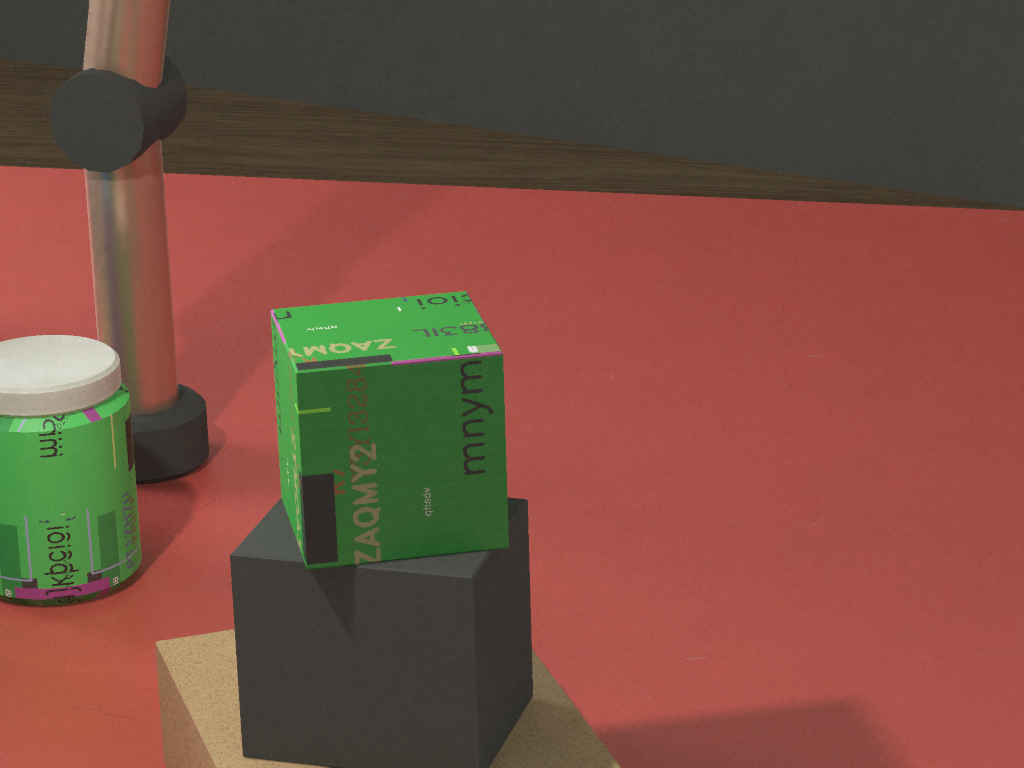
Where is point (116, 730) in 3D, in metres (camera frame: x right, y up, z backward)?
(-0.174, -0.152, -1.406)

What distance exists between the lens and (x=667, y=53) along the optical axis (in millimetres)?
5162

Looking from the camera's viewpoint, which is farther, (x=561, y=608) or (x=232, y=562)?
(x=561, y=608)

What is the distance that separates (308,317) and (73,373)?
1.003 feet

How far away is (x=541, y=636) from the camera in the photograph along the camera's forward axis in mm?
1483

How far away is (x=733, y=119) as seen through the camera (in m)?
5.138

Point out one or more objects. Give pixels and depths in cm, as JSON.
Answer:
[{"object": "box", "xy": [390, 429], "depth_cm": 119.0}]

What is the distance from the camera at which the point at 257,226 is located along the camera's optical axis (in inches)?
81.30

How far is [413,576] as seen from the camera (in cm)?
120.2

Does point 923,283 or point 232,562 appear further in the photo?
point 923,283

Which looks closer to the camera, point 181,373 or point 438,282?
point 181,373

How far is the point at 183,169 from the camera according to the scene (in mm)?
5225

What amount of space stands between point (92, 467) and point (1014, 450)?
492 mm

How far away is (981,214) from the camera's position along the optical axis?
80.61 inches

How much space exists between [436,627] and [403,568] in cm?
2.6

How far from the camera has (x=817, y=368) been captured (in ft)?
5.899

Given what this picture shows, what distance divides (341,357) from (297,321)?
4.5 centimetres

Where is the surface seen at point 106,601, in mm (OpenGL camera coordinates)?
(-194, -104, -1533)
